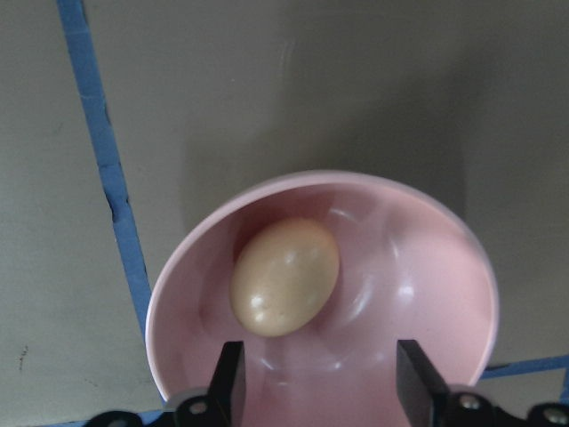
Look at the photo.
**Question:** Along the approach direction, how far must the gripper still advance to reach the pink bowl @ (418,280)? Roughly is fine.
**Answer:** 3 cm

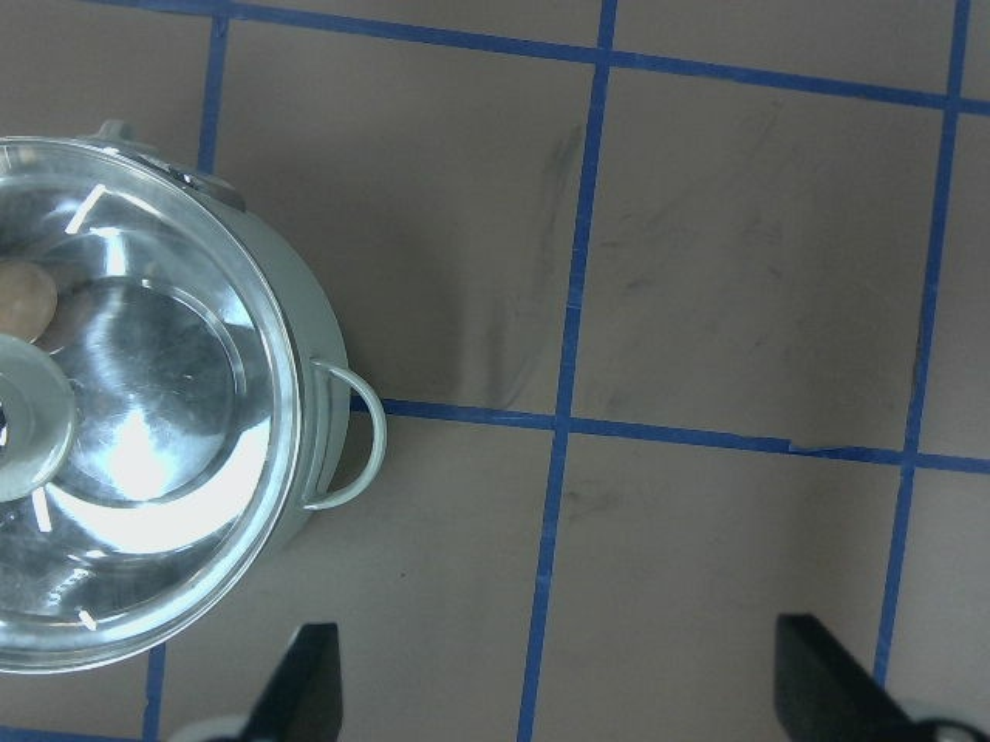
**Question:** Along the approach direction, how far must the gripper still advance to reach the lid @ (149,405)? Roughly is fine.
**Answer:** 25 cm

